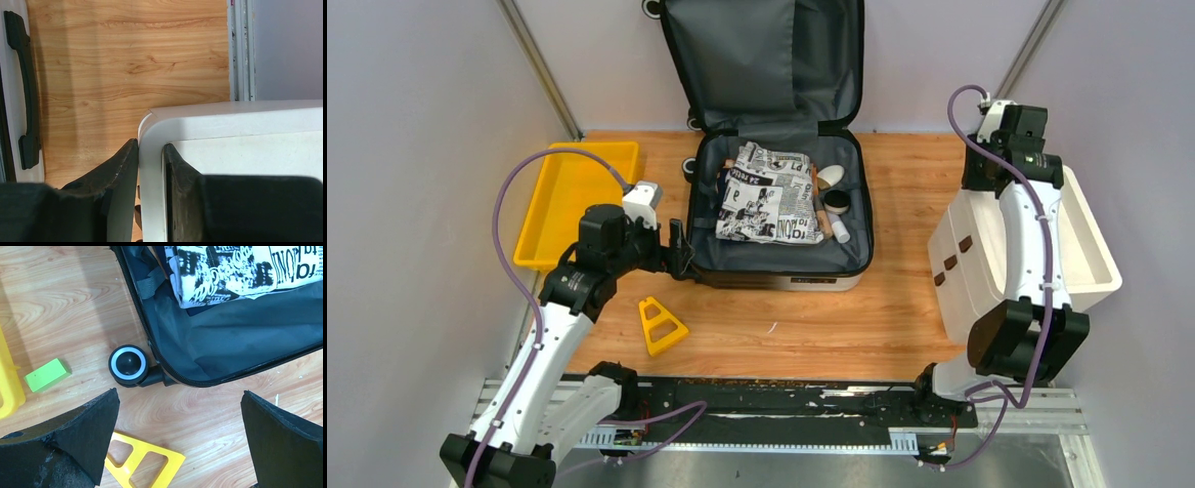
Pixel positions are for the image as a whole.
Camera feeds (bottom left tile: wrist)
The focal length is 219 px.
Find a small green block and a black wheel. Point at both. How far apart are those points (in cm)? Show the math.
Small green block: pixel (47, 374), depth: about 29.4 cm
Black wheel: pixel (128, 364), depth: about 29.6 cm
Gap in the image plane: about 11.0 cm
Depth gap = 29.6 - 29.4 = 0.2 cm
Distance = sqrt(gap in the image plane^2 + depth gap^2) = sqrt(11.0^2 + 0.2^2) = 11.0 cm
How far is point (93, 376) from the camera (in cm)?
32.9
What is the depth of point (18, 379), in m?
0.30
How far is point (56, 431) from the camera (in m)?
0.08
